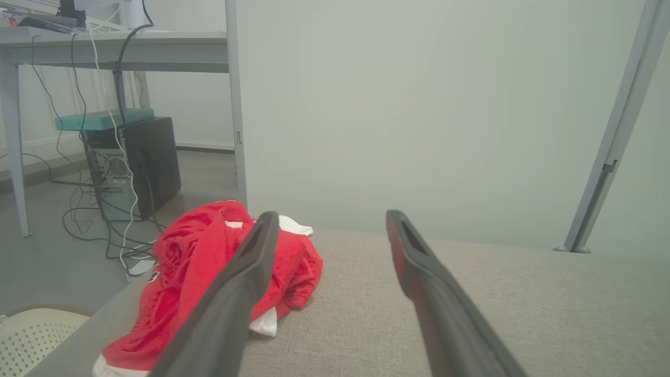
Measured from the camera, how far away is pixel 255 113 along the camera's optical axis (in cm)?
73.4

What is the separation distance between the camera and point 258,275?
0.08 m

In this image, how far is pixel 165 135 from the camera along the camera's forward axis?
1477 mm

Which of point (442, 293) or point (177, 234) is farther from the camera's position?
point (177, 234)

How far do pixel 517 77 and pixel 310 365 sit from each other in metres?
0.73

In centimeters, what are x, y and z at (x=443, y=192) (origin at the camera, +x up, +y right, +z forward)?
(-1.2, 29.4, 73.7)

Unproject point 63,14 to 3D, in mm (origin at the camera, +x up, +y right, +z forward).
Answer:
(714, -1107, 1063)

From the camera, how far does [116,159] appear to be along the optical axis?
1.12 m

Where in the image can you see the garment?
(204, 276)

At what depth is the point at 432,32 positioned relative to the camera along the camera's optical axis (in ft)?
2.06

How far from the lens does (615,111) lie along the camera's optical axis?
0.63m

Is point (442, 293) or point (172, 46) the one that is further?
point (172, 46)

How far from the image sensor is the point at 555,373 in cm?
23.1

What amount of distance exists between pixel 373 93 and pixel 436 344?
2.235ft

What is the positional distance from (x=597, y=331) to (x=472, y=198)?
0.48m

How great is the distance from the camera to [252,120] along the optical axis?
74.0cm

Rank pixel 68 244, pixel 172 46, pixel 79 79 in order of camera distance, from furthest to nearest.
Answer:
pixel 79 79, pixel 68 244, pixel 172 46

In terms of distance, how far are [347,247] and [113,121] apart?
1.10 m
